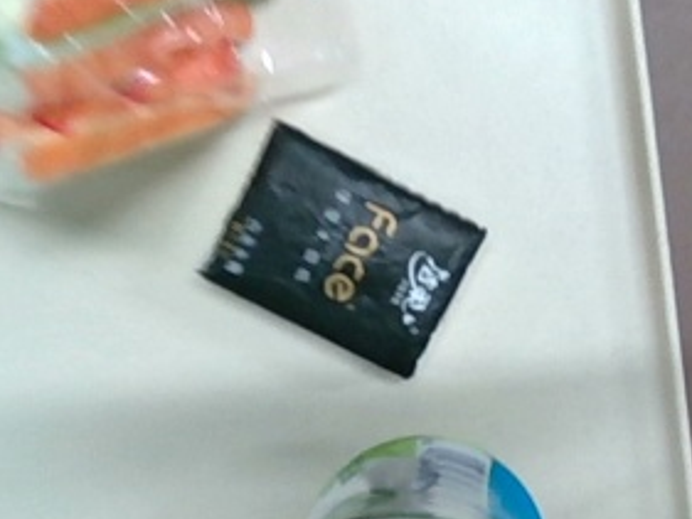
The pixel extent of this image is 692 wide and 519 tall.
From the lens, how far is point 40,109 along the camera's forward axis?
235 millimetres

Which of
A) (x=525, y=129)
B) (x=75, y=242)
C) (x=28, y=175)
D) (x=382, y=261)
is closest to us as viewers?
(x=28, y=175)

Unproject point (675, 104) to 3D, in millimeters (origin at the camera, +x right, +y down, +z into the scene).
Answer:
(110, -52, 310)

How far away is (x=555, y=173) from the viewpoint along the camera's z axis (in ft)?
1.03

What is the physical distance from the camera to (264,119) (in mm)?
324

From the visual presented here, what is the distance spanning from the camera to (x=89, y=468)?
0.34m

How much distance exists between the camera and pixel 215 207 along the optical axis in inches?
12.93

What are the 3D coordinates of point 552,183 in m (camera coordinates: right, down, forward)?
(0.069, -0.026, 0.315)

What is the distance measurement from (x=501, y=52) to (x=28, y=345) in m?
0.19

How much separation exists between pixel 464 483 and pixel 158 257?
0.19 m

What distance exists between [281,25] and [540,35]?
8.4 cm

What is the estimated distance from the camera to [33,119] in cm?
23.5

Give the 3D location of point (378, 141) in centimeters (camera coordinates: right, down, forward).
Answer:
(1.1, -3.9, 32.0)

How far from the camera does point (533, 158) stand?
315mm

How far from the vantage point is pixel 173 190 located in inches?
12.97

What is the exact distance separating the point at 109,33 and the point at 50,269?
0.11m

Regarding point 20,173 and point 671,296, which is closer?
point 20,173

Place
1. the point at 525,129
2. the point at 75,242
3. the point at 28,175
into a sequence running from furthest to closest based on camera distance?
the point at 75,242 > the point at 525,129 > the point at 28,175

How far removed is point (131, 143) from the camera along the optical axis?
0.27 metres

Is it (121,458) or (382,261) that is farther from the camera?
(121,458)

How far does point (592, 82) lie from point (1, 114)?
17.9 cm

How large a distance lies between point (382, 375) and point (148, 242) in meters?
0.09

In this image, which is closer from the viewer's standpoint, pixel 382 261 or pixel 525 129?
pixel 382 261
